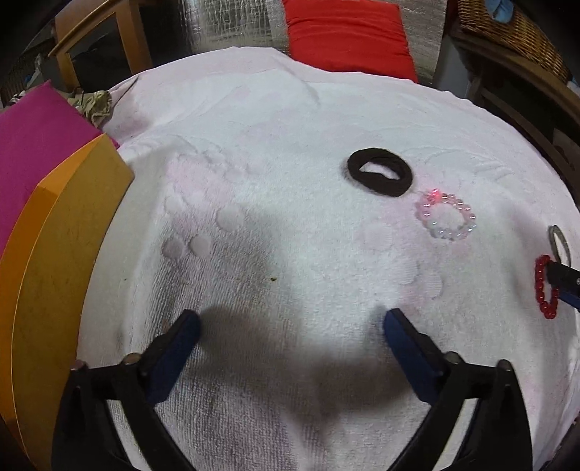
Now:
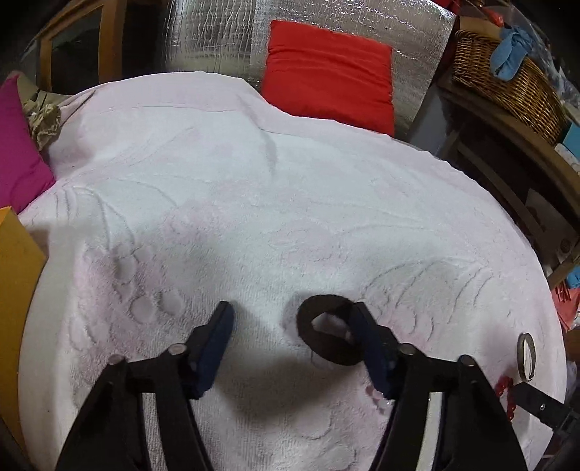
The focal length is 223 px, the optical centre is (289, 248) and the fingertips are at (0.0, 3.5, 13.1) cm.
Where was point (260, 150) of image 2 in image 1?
[303, 91]
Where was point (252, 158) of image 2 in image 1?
[298, 97]
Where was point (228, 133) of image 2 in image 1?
[274, 84]
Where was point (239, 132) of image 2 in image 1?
[283, 82]
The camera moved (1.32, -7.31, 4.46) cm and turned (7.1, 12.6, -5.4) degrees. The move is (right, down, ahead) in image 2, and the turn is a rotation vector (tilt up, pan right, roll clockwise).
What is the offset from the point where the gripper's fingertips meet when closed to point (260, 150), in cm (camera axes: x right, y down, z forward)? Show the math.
In image 1: (303, 91)
Lens distortion: too large to triangulate
Depth ≈ 23.3 cm
Right of the camera ≈ -3.3 cm
Down from the camera ≈ -11.1 cm
Offset = (right, down, depth) - fingertips = (-3.3, -11.1, 23.3) - (0.0, 3.5, 13.1) = (-3.3, -14.6, 10.2) cm
Would the fingertips close on that exact spot? no
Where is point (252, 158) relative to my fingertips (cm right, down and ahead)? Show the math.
In image 1: (298, 97)
Lens distortion: too large to triangulate
Depth ≈ 22.3 cm
Right of the camera ≈ -4.0 cm
Down from the camera ≈ -9.6 cm
Offset = (right, down, depth) - fingertips = (-4.0, -9.6, 22.3) - (0.0, 3.5, 13.1) = (-4.0, -13.1, 9.2) cm
Would the fingertips close on that exact spot? no
